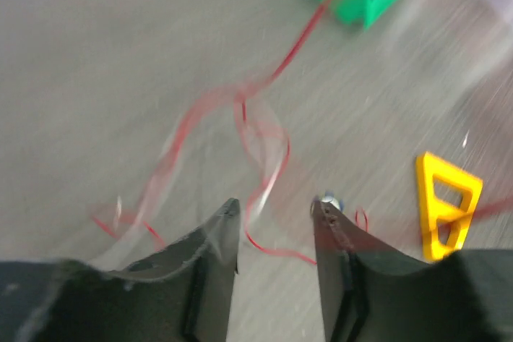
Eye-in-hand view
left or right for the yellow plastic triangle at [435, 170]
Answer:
right
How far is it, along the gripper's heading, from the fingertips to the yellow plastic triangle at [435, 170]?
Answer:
~16.7cm
